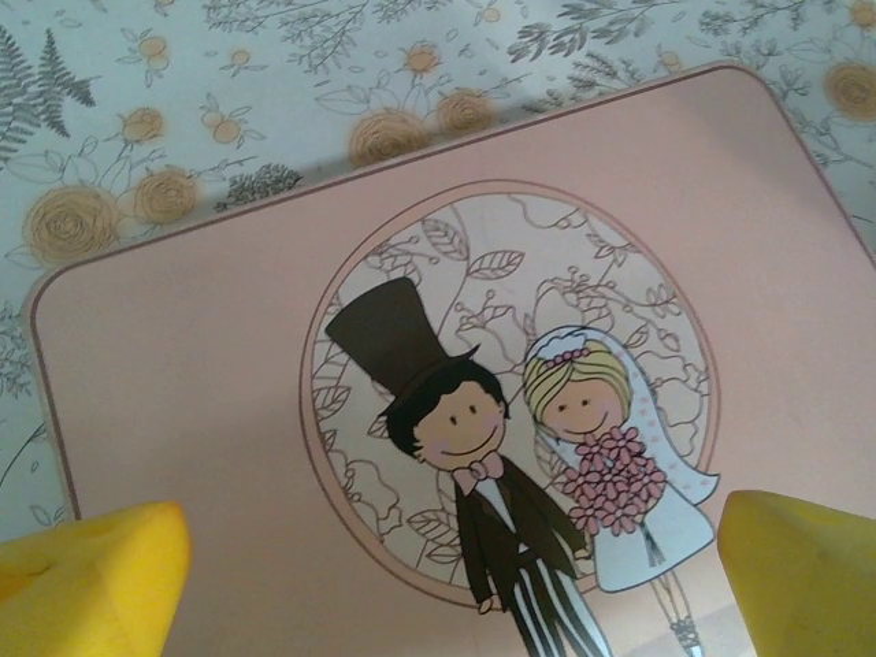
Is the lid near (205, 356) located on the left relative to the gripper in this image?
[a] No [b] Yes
b
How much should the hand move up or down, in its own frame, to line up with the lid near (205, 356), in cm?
0.3 cm up
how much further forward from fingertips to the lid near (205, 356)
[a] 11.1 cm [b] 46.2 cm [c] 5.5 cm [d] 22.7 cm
c
